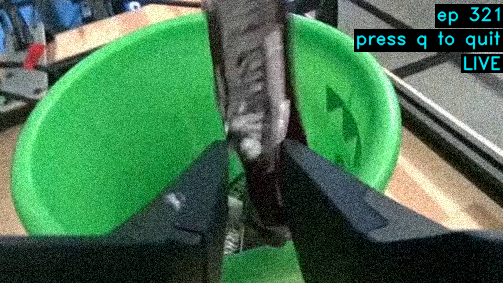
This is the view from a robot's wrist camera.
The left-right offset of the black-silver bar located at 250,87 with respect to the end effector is 0.4 cm left.
